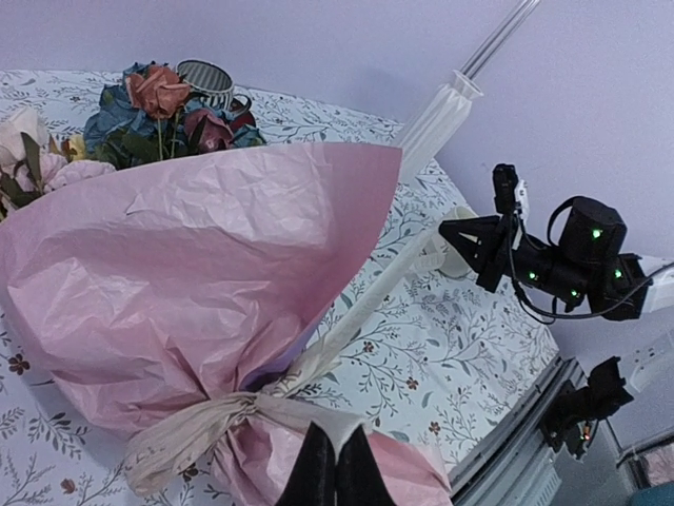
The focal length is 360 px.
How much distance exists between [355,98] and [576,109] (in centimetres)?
52.2

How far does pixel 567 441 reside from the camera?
0.492 metres

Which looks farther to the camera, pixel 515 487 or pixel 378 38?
pixel 378 38

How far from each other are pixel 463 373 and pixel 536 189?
521mm

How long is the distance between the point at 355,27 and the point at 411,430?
68.3 centimetres

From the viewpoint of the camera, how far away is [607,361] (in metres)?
0.472

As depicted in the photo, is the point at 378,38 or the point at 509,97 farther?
the point at 509,97

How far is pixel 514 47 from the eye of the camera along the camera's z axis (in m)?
0.736

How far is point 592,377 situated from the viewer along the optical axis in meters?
0.484

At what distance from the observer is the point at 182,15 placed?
17.53 inches

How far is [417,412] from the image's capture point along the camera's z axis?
38.8cm

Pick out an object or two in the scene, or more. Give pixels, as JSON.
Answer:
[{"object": "pale ribbon", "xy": [200, 427]}]

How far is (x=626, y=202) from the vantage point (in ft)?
1.938

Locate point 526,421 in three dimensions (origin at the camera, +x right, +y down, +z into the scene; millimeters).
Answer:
(312, 280, 479)

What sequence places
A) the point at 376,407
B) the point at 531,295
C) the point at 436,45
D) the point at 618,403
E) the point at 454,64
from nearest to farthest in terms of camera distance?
1. the point at 376,407
2. the point at 618,403
3. the point at 531,295
4. the point at 436,45
5. the point at 454,64

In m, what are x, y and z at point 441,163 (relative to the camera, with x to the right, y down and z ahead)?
(0.301, -0.235, 0.952)

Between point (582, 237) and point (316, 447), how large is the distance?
14.87 inches

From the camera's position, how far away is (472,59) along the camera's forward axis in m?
0.807
